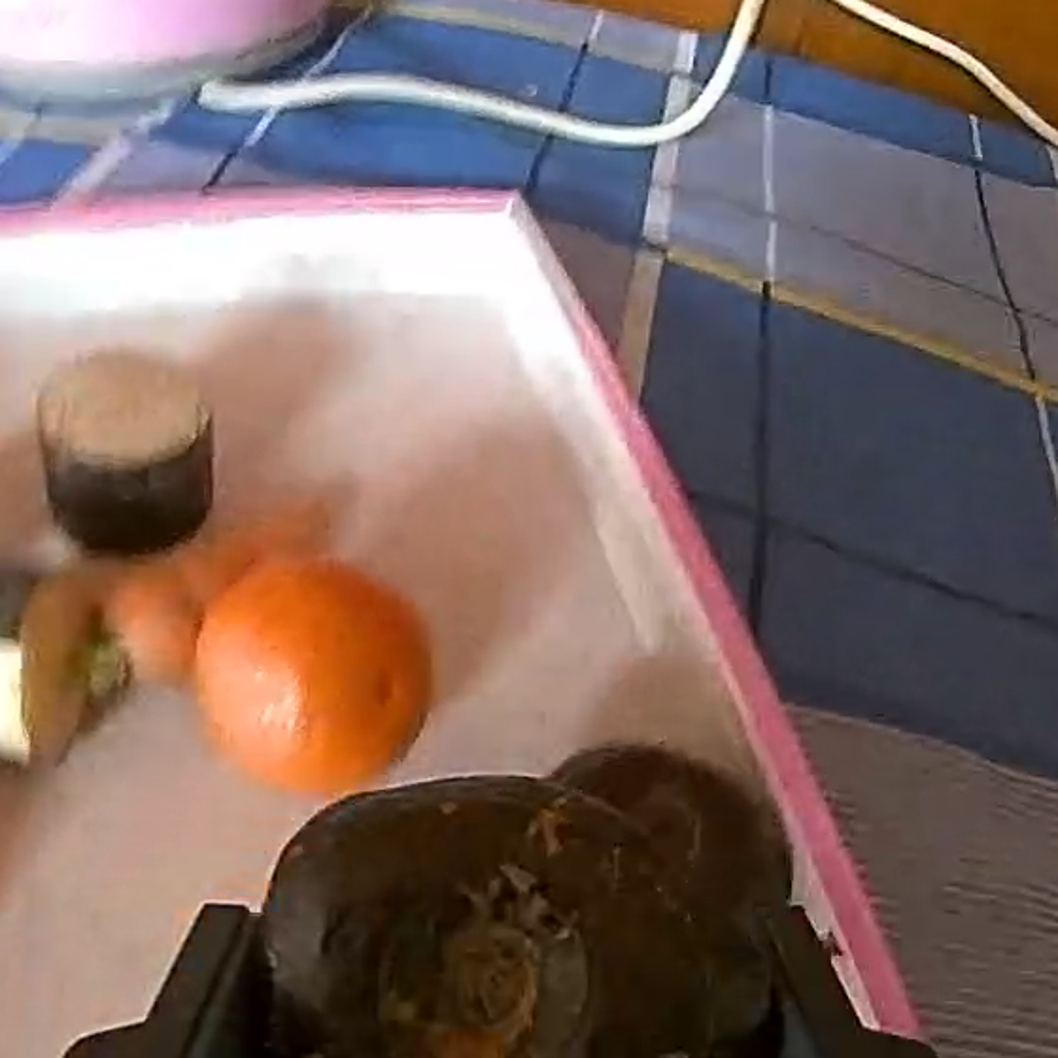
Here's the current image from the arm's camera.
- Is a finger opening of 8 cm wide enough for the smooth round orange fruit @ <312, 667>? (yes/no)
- Yes
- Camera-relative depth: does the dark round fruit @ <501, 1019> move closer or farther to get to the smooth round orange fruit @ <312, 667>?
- Farther
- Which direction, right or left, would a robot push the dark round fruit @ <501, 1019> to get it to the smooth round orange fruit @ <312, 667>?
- Left
